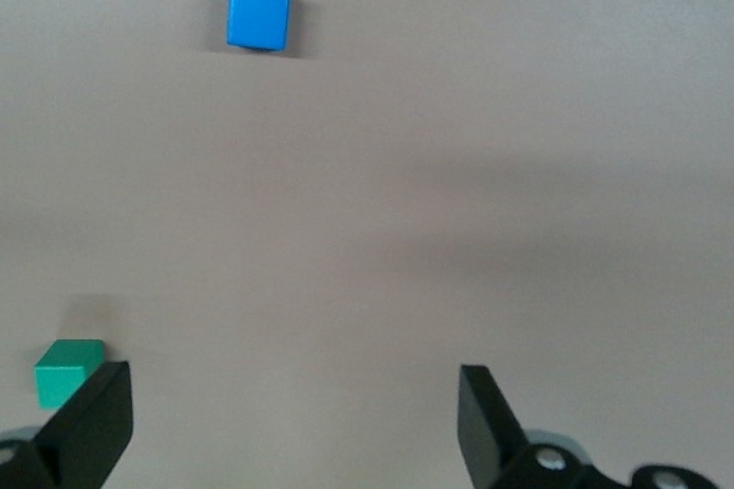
end effector aim correction toward the blue block @ column 259, row 9: 0.052 meters left / 0.163 meters up
the blue block @ column 259, row 9 distance from lens: 0.462 meters
